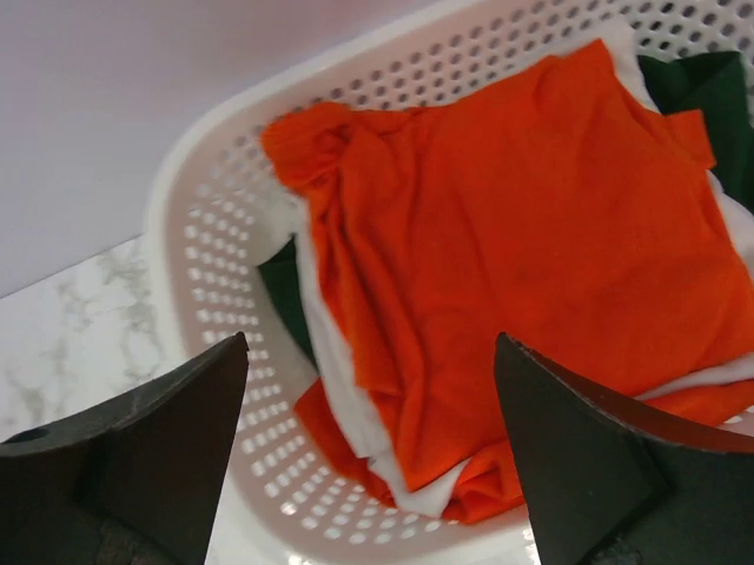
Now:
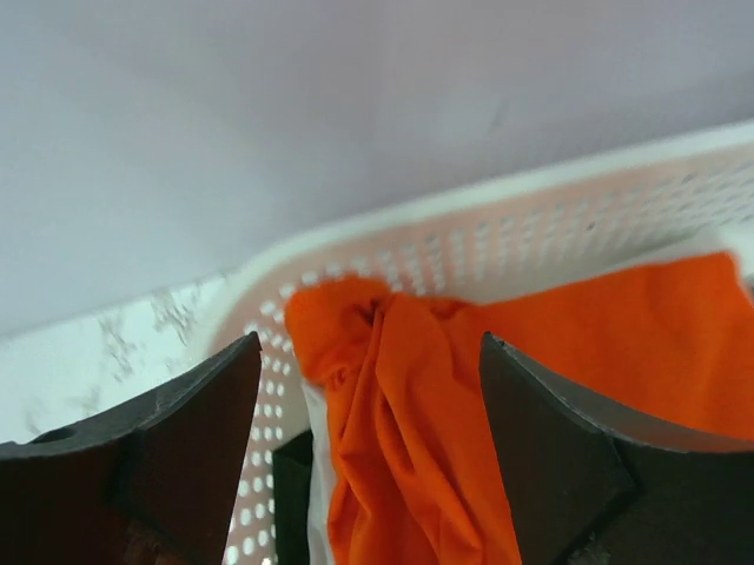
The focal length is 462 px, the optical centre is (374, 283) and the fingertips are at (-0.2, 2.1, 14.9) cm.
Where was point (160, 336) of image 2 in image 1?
[112, 288]
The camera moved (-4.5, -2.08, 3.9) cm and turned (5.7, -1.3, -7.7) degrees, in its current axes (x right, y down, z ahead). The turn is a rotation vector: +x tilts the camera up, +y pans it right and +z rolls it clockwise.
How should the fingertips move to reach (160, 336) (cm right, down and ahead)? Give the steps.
In image 1: (112, 288)
Lens distortion: small
Without the rotation = (112, 288) rotated by (-5.7, 1.3, 7.7) degrees = (124, 299)
Disparity in y = 299 - 336 = -37 px
Pixels from centre = 299 - 283 = 16 px
Depth = (focal length × move down - pixels from centre × move ahead) / disparity = (462 × (-2.08) - 16 × 3.9) / (-37) = (-960.96 - 62.4) / (-37) = -1023.36 / (-37) = 27.7 cm
Right of the camera = (x - centre x) × depth / focal length = (160 - 374) × 27.7 / 462 = -12.8 cm
Down from the camera = (y - centre y) × depth / focal length = (336 - 283) × 27.7 / 462 = 3.2 cm
From the fingertips = (right, down, depth) - fingertips = (-12.8, 3.2, 27.7) - (-0.2, 2.1, 14.9) = (-12.6, 1.1, 12.8) cm
Between the fingers? no
